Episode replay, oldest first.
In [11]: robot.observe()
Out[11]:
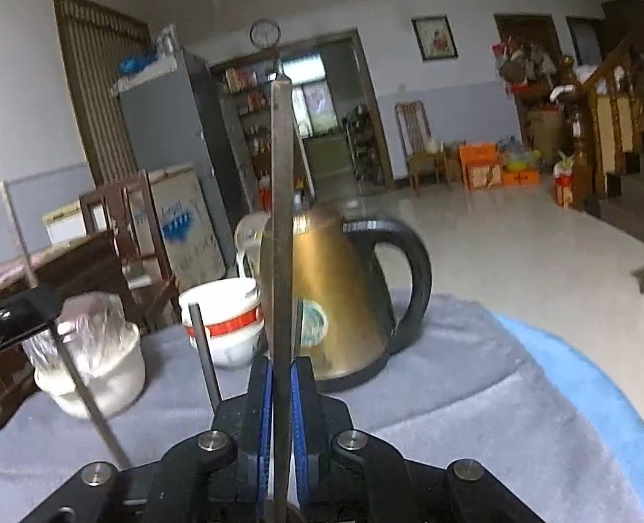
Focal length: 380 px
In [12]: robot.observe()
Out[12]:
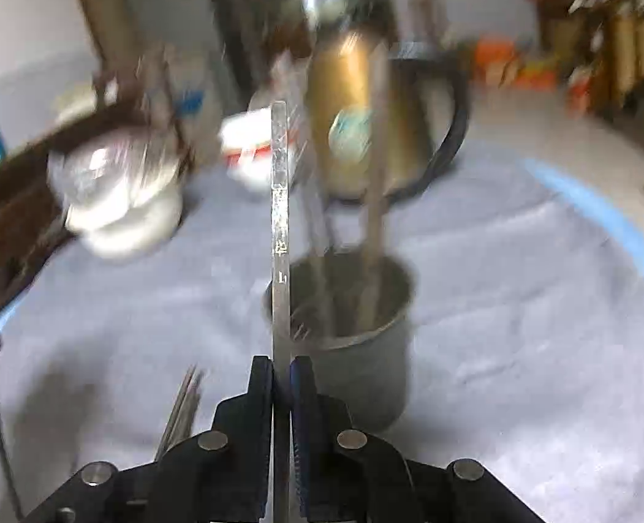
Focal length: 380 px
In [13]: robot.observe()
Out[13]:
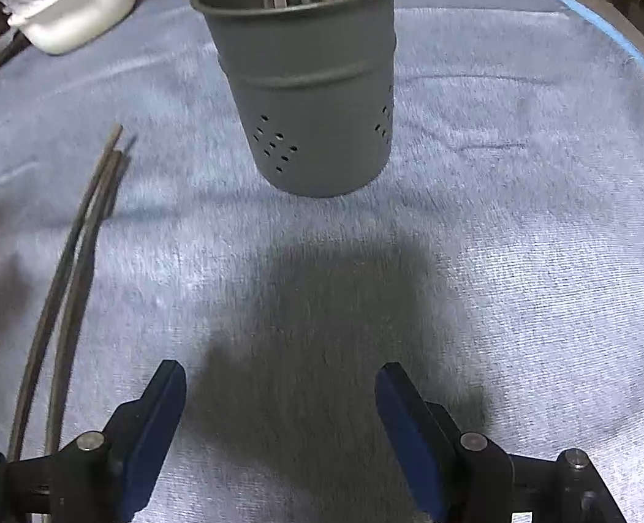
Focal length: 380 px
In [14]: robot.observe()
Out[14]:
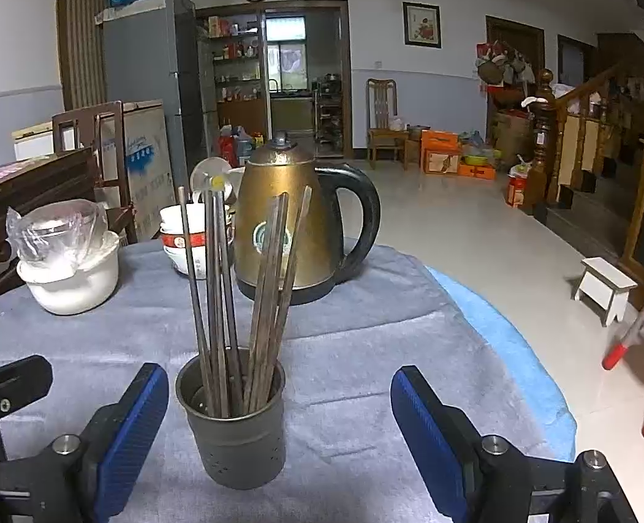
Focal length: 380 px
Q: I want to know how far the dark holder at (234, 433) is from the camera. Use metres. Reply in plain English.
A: Along the camera's viewing axis, the dark holder at (234, 433) is 0.24 meters out.
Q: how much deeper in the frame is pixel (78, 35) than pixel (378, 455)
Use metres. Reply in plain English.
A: Pixel (78, 35) is farther from the camera than pixel (378, 455) by 1.66 meters.
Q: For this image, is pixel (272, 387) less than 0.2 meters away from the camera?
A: no
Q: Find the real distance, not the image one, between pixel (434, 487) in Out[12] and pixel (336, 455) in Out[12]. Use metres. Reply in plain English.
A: Measured point to point, pixel (434, 487) in Out[12] and pixel (336, 455) in Out[12] are 0.02 meters apart.
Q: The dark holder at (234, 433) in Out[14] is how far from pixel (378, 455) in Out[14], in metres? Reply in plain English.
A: From pixel (378, 455) in Out[14] to the dark holder at (234, 433) in Out[14] it is 0.15 meters.
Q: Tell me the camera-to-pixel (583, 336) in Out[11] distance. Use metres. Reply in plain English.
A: The depth of pixel (583, 336) in Out[11] is 1.26 meters.
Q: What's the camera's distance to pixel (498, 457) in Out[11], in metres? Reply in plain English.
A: Seen from the camera, pixel (498, 457) in Out[11] lies at a depth of 0.29 meters.
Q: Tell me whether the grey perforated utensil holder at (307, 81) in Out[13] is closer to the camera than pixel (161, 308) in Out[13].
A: yes
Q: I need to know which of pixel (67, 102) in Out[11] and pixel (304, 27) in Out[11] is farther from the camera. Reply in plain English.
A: Of pixel (67, 102) in Out[11] and pixel (304, 27) in Out[11], the camera is farther from pixel (304, 27) in Out[11].
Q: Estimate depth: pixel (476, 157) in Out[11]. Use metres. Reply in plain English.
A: The distance between the lens and pixel (476, 157) in Out[11] is 3.73 meters.
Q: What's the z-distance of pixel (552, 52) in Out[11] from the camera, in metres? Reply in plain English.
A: The distance between the lens and pixel (552, 52) in Out[11] is 3.83 meters.
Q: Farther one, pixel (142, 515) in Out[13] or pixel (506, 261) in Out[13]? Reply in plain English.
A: Of pixel (142, 515) in Out[13] and pixel (506, 261) in Out[13], the camera is farther from pixel (506, 261) in Out[13].
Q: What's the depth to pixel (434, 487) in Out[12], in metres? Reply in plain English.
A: From the lens, pixel (434, 487) in Out[12] is about 0.07 meters away.
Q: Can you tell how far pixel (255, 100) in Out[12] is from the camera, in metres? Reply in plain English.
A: In camera coordinates, pixel (255, 100) in Out[12] has a depth of 2.42 meters.
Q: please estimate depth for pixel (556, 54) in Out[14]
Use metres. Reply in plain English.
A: Measured from the camera, pixel (556, 54) in Out[14] is 4.04 meters away.
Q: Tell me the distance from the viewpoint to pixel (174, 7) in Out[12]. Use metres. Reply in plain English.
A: Pixel (174, 7) in Out[12] appears at a camera distance of 2.19 meters.
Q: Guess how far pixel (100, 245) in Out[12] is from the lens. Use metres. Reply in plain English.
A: Relative to the camera, pixel (100, 245) in Out[12] sits at a depth of 0.48 meters.
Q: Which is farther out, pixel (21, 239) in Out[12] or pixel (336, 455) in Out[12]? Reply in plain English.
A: Of pixel (21, 239) in Out[12] and pixel (336, 455) in Out[12], the camera is farther from pixel (21, 239) in Out[12].
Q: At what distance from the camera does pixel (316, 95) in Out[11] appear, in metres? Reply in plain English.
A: The depth of pixel (316, 95) in Out[11] is 4.54 meters.
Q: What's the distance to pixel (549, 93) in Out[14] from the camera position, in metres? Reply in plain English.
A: The distance between the lens and pixel (549, 93) in Out[14] is 2.41 meters.
